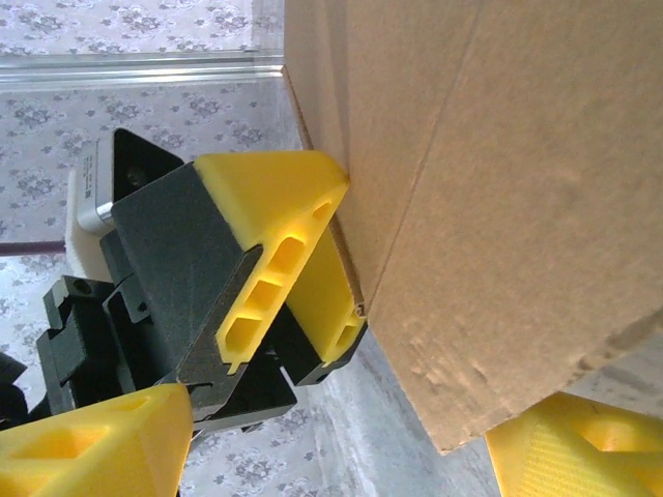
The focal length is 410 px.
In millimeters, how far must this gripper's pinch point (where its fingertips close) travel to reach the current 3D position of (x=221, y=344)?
33

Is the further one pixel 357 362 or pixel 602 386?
pixel 357 362

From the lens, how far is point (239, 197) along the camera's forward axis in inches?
4.03

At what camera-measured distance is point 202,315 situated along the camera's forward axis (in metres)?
0.096

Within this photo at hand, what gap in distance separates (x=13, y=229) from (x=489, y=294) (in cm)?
71.7

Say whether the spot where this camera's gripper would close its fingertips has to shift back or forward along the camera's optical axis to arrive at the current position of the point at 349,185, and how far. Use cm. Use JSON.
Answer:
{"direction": "forward", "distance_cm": 2.4}

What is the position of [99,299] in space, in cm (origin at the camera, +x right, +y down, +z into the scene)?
(-7.6, 1.7, 13.1)

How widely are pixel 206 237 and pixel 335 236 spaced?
0.044m

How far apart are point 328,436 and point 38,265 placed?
1.563ft

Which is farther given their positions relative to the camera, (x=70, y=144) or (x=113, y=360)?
(x=70, y=144)

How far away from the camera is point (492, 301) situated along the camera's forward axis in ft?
0.216

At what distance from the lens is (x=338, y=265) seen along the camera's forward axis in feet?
0.512

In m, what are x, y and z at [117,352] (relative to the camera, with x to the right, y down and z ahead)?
(-0.061, 0.029, 0.113)

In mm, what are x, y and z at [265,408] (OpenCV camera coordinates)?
(-24, 57, 144)

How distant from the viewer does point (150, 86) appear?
675mm

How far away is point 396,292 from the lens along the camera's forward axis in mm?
98

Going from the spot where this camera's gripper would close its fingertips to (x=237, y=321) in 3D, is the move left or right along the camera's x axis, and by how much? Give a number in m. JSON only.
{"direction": "left", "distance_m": 0.027}

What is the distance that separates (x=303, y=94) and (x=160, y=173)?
0.074 metres

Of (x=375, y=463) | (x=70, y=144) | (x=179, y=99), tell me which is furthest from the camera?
(x=179, y=99)

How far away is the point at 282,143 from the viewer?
19.89 inches

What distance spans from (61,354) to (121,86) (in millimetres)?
687

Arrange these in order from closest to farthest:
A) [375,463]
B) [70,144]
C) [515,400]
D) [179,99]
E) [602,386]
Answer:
[515,400]
[602,386]
[375,463]
[70,144]
[179,99]

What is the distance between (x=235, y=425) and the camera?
0.138 meters

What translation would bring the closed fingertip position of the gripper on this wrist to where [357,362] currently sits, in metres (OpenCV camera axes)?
(0.017, 0.049, 0.205)

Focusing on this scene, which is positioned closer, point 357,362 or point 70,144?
point 357,362

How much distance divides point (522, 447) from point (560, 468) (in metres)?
0.013

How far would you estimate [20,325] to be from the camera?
1.834ft
